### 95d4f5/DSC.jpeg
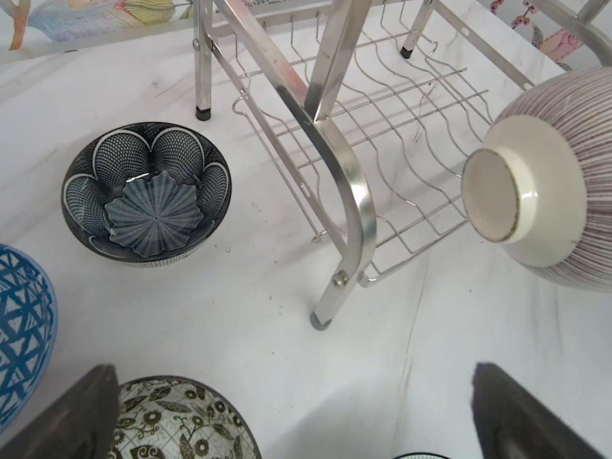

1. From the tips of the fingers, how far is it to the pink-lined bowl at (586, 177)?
Roughly 153 millimeters.
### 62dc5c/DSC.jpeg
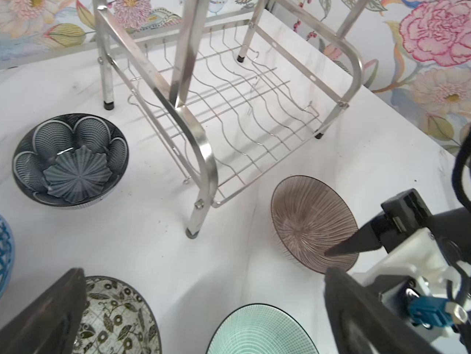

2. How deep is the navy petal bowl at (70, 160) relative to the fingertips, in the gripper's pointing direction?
211 millimeters from the fingertips.
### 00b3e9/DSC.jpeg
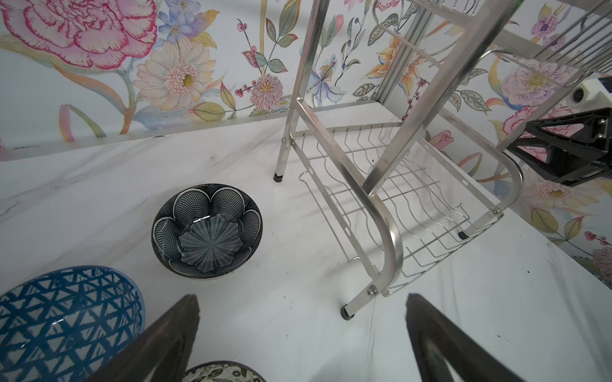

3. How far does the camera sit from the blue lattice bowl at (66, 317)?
Somewhere near 196 millimeters.
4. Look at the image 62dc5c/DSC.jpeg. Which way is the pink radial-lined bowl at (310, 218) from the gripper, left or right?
Right.
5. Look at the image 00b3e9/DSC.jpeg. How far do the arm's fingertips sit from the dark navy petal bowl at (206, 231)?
I'd put it at 227 millimeters.
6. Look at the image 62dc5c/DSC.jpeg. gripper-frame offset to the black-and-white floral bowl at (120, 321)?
That's 79 millimeters left, 158 millimeters down and 77 millimeters forward.
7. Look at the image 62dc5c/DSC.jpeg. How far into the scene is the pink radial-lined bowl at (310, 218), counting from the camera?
That's 348 millimeters.
